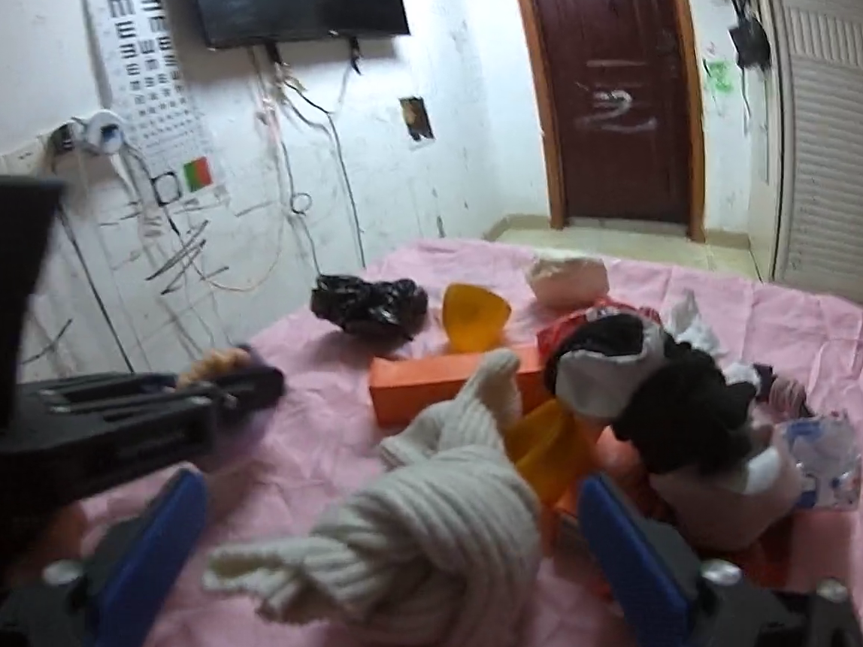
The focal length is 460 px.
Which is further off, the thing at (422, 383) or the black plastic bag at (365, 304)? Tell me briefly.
That's the black plastic bag.

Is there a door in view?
Yes, there is.

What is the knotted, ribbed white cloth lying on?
A pink cloth.

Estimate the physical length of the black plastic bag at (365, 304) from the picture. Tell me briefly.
Approximately 7.7 centimetres.

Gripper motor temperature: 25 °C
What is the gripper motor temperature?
25 °C

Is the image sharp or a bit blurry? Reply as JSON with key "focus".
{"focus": "a bit blurry"}

